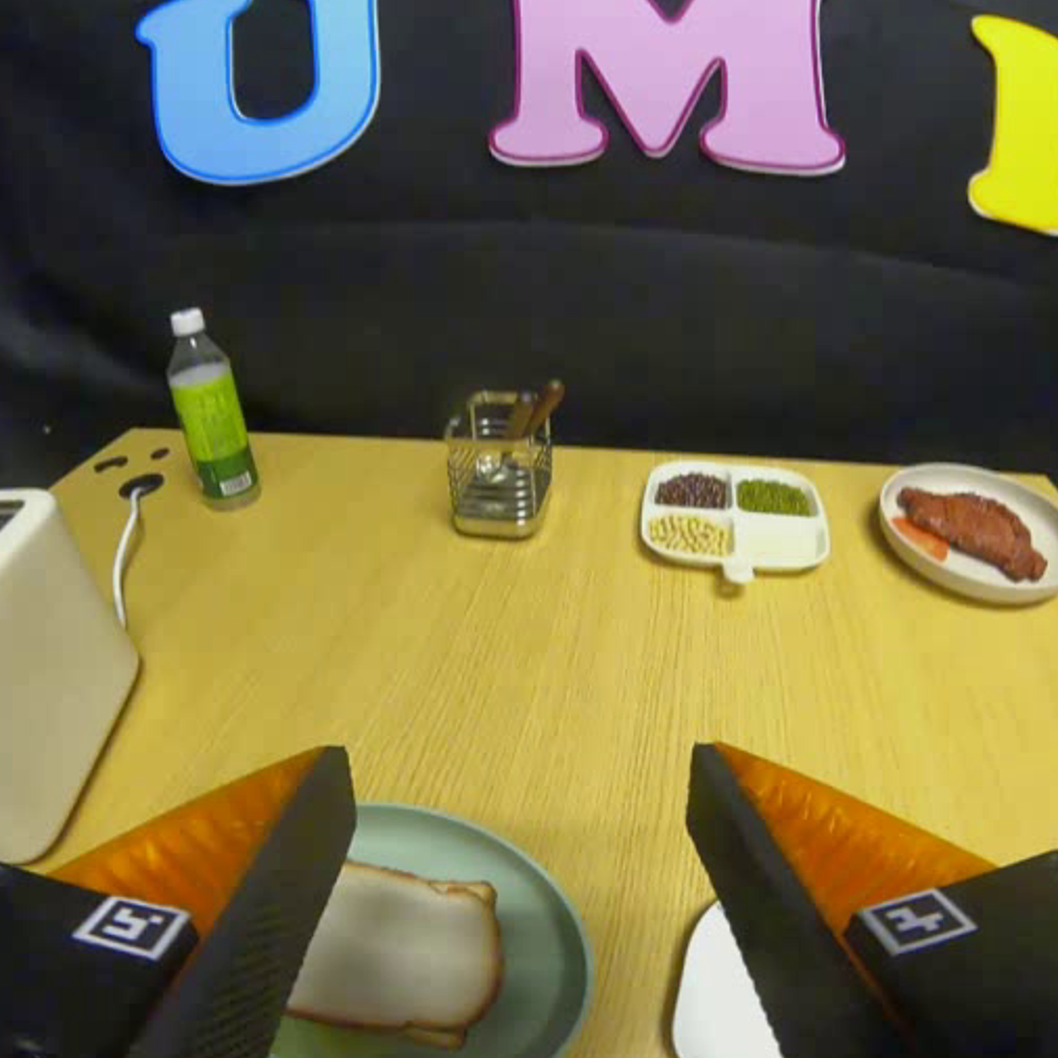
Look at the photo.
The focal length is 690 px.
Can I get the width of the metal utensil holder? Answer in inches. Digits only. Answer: 3.3
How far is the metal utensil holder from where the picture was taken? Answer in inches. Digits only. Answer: 21.7
